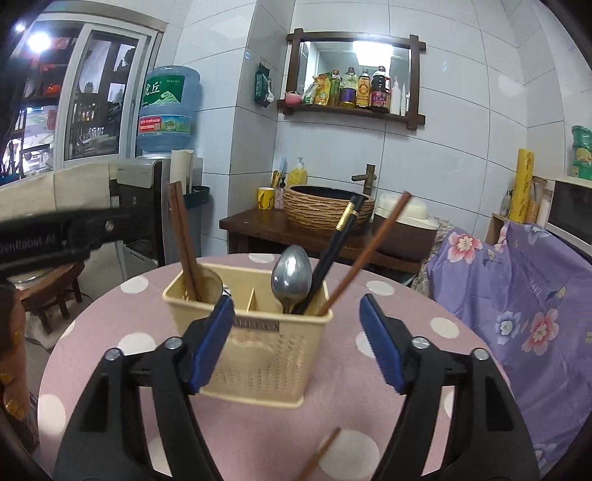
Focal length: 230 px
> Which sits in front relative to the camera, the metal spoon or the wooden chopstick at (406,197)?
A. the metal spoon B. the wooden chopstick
B. the wooden chopstick
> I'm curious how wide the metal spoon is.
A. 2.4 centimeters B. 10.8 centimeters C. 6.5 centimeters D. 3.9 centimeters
D. 3.9 centimeters
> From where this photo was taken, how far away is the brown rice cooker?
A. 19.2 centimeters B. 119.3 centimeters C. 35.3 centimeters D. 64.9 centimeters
D. 64.9 centimeters
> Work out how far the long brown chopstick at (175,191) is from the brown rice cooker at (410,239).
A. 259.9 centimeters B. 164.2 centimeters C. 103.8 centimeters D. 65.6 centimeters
D. 65.6 centimeters
